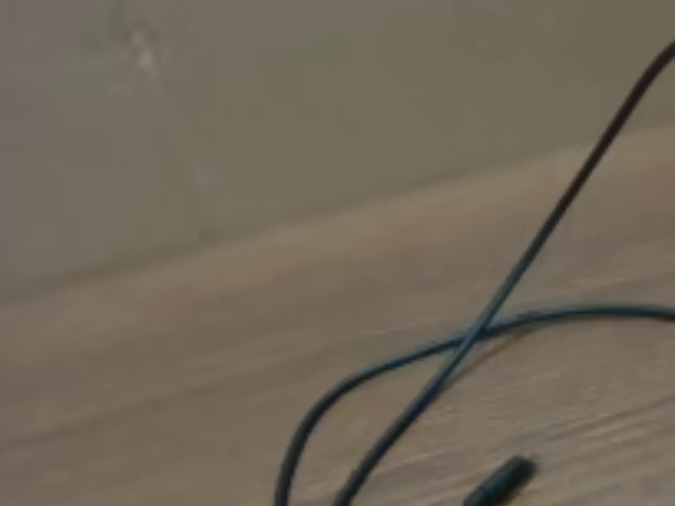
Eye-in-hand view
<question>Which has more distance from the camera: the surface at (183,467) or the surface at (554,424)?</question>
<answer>surface at (183,467)</answer>
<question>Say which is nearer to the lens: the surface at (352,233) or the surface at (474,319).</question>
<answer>surface at (474,319)</answer>
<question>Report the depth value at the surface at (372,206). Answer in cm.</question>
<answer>63.6</answer>
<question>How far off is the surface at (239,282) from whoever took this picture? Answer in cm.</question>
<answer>60.7</answer>
